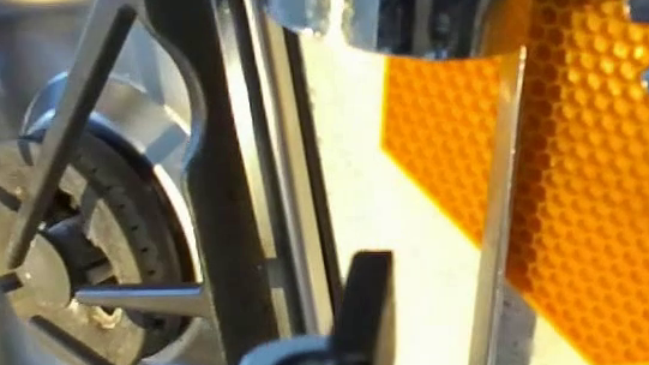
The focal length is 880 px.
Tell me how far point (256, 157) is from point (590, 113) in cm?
11.5

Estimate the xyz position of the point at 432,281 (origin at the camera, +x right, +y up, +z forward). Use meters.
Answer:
(0.036, -0.033, 0.293)

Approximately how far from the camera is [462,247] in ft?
0.920

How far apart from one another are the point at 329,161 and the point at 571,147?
95mm

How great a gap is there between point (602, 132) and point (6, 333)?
0.333m

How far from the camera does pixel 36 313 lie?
17.01 inches

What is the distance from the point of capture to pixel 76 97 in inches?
12.26

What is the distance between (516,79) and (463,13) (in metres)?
0.044

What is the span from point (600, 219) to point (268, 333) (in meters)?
0.127

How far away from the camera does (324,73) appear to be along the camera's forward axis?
0.296m

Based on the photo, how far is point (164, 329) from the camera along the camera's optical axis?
407 millimetres

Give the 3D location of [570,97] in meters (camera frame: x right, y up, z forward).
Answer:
(0.068, 0.023, 0.235)

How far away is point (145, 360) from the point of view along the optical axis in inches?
16.64

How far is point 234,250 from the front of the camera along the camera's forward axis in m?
0.300

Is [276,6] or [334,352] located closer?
[334,352]

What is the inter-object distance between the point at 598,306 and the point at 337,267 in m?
0.103

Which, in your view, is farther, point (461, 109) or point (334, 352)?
point (461, 109)

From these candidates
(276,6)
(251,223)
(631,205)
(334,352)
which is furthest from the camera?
(251,223)

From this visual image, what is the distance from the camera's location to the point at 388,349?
0.141 meters

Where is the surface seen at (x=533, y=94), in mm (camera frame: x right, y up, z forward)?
(58, 25, 240)

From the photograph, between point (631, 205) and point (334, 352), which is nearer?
point (334, 352)

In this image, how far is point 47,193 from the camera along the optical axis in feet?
1.138

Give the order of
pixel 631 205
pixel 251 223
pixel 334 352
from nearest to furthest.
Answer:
pixel 334 352, pixel 631 205, pixel 251 223
